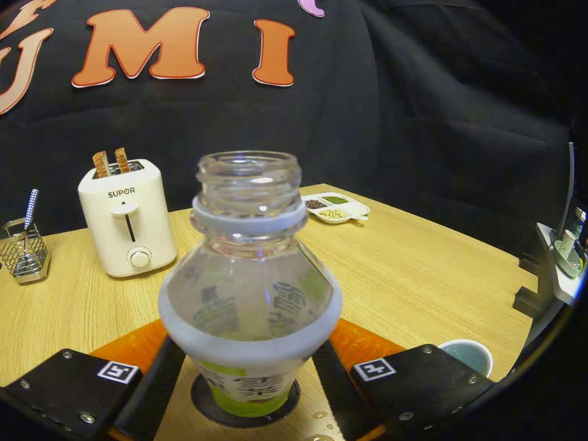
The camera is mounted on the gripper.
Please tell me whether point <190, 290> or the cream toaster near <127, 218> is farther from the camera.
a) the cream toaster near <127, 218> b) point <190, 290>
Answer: a) the cream toaster near <127, 218>
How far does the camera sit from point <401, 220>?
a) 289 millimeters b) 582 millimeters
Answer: b) 582 millimeters
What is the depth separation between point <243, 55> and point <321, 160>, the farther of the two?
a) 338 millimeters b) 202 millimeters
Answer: a) 338 millimeters
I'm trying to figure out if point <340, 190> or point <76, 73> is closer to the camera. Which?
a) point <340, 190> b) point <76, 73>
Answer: b) point <76, 73>
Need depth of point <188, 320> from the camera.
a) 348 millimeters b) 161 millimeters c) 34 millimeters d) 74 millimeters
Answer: d) 74 millimeters
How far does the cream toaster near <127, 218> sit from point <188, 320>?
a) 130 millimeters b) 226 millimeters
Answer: b) 226 millimeters
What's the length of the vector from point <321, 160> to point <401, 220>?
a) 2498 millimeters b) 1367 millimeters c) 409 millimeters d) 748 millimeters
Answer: c) 409 millimeters
